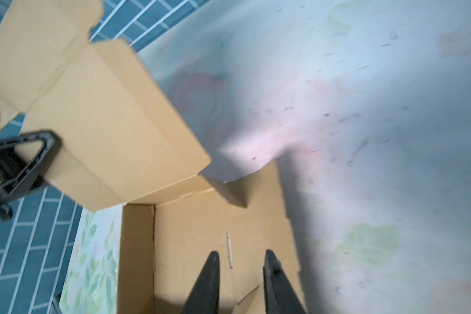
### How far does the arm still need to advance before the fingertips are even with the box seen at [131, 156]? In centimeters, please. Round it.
For the fingertips to be even with the box seen at [131, 156], the arm must advance 14 cm.

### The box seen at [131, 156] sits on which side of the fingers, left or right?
Relative to the gripper, the box seen at [131, 156] is on the left.

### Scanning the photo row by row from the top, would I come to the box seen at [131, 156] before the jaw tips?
Yes.

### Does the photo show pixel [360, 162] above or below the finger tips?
In the photo, pixel [360, 162] is above the finger tips.

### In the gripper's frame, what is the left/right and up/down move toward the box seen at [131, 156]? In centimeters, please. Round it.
The sideways and vertical offset from the gripper's axis to the box seen at [131, 156] is 12 cm to the left and 2 cm down.

